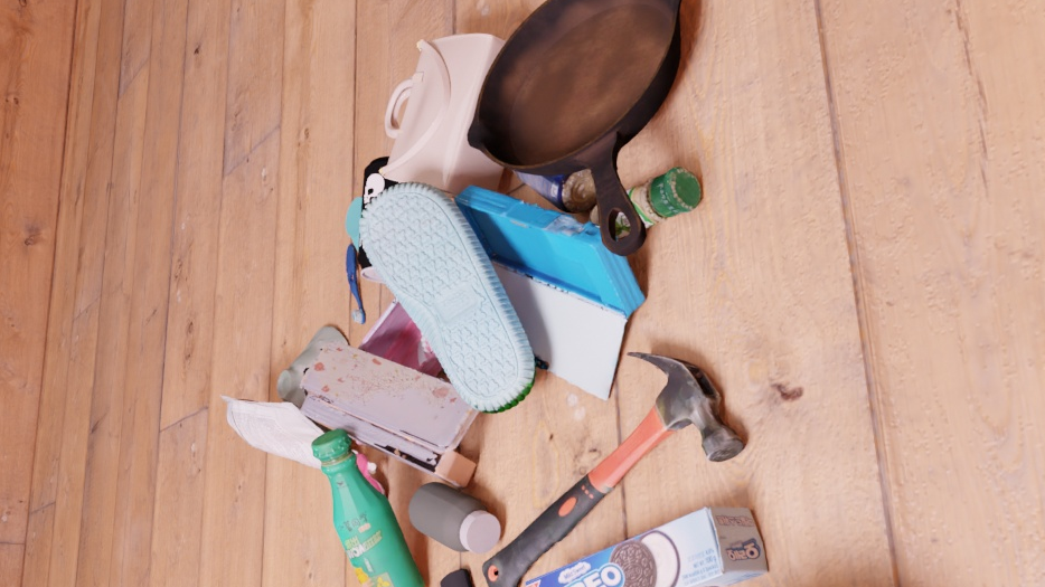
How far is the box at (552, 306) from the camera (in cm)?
103.8
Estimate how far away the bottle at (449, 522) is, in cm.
109.5
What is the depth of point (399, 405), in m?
1.11
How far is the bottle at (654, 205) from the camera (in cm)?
94.1
